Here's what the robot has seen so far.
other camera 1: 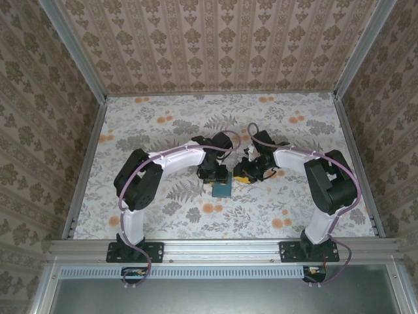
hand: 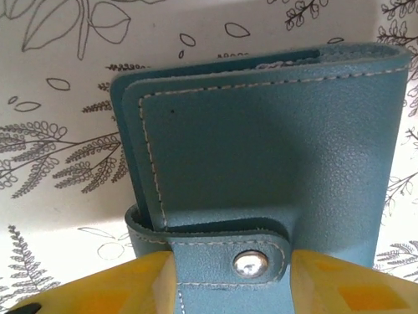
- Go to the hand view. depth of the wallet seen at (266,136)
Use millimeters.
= 77
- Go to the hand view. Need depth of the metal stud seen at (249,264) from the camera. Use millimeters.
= 91
